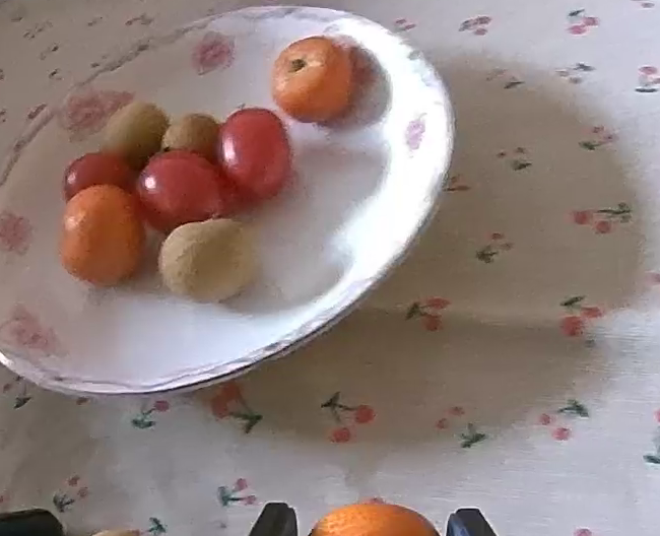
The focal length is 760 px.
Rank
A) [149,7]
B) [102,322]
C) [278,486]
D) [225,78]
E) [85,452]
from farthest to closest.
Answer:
1. [149,7]
2. [225,78]
3. [102,322]
4. [85,452]
5. [278,486]

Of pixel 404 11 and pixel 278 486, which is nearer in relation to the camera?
pixel 278 486

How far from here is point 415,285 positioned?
0.812 feet

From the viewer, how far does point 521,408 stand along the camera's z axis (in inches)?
8.36

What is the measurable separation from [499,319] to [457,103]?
10.6cm

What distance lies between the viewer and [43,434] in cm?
24.9

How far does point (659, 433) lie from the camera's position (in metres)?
0.196

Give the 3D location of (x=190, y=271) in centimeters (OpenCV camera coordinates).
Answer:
(-4.5, 0.1, 24.1)

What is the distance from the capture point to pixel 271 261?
261 mm

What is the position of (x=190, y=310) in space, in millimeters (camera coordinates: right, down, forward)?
(-48, 14, 257)

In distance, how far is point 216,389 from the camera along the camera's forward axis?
242 millimetres

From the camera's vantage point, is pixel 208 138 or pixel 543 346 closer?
pixel 543 346

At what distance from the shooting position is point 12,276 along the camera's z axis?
268 millimetres

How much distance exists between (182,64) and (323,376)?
0.541 feet

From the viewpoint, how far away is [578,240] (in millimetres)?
243

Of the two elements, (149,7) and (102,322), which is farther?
(149,7)

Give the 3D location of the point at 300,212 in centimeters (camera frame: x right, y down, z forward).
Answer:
(-1.1, -2.0, 27.2)

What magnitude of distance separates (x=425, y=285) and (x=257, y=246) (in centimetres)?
5.7

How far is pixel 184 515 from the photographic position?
0.219 metres

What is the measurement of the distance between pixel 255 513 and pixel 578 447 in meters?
0.096

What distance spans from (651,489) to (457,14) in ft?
0.763

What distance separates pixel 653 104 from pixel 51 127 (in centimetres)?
24.8

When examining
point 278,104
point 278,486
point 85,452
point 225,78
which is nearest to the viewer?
point 278,486
